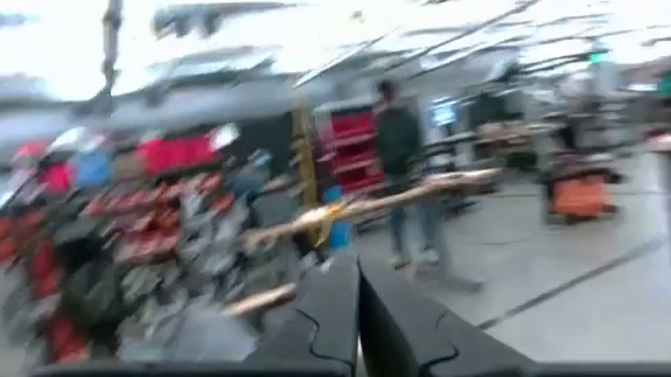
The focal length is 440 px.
What distance is pixel [444, 90] from the camera at?
=> 4.51 meters
Estimate the real-world distance between pixel [474, 59] and pixel [88, 175].
=> 3.76 meters
Checking: how far is pixel [170, 247] from my camera right now?
=> 2.22 meters
Depth comparison between pixel [443, 267] and pixel [474, 59]: which is farther?
=> pixel [474, 59]
What is the depth value of pixel [347, 342]?
=> 0.06 meters
From where this photo was taken, how far away is pixel [88, 175]?
=> 2.16 meters
Length of the straight line joining pixel [427, 282] and pixel [170, 247]?
=> 1.82 meters
